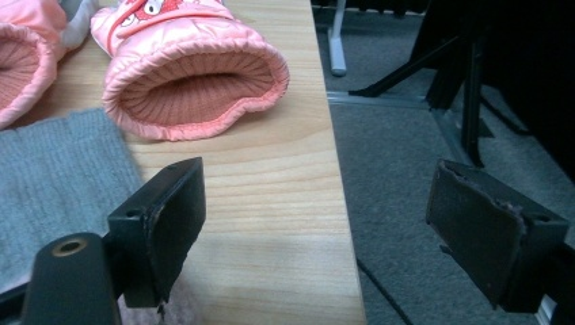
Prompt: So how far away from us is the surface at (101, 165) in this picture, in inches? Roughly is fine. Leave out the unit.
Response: 6

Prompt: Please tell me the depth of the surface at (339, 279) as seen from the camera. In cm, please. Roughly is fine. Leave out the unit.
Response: 12

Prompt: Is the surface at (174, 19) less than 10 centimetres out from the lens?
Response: No

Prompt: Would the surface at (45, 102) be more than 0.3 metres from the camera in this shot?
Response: No

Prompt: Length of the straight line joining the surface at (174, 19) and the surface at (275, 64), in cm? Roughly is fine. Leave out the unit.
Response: 6

